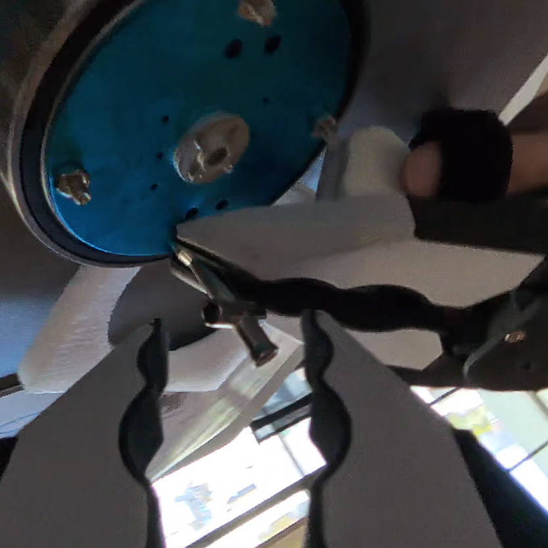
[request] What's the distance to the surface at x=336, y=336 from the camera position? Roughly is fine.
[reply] Around 12 cm.
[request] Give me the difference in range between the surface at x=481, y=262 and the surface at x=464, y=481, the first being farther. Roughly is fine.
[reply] Around 8 cm.
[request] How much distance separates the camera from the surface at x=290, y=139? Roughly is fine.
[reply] Around 16 cm.
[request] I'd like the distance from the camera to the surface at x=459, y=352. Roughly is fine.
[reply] Around 19 cm.
